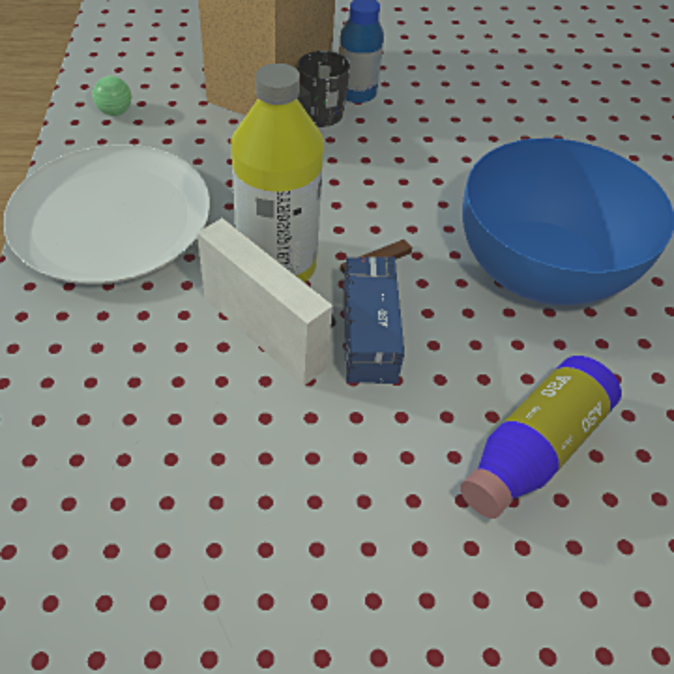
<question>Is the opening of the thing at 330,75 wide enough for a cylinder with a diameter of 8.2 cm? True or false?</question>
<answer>False</answer>
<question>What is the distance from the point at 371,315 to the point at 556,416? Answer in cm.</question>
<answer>14.7 cm</answer>
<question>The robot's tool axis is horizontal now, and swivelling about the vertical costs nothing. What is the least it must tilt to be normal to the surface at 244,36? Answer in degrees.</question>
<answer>0 deg</answer>
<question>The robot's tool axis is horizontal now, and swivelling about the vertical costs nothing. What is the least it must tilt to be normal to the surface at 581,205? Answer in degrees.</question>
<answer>35 deg</answer>
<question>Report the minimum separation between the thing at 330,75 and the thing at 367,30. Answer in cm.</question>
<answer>1.0 cm</answer>
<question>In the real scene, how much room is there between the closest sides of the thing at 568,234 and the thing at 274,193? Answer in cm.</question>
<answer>11.6 cm</answer>
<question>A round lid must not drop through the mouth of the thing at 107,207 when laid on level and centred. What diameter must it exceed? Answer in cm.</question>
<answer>18.1 cm</answer>
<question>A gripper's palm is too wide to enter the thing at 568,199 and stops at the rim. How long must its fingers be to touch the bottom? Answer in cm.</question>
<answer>6.8 cm</answer>
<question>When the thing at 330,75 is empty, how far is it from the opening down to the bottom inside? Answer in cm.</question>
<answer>5.4 cm</answer>
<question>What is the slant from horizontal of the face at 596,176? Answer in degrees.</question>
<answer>78 deg</answer>
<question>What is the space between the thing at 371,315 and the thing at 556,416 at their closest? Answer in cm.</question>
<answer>8.0 cm</answer>
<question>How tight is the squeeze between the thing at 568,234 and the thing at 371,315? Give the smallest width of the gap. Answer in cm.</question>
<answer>6.3 cm</answer>
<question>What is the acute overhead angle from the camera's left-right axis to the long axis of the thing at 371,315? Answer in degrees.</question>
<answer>89 deg</answer>
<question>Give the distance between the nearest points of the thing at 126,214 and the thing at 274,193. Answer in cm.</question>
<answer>3.5 cm</answer>
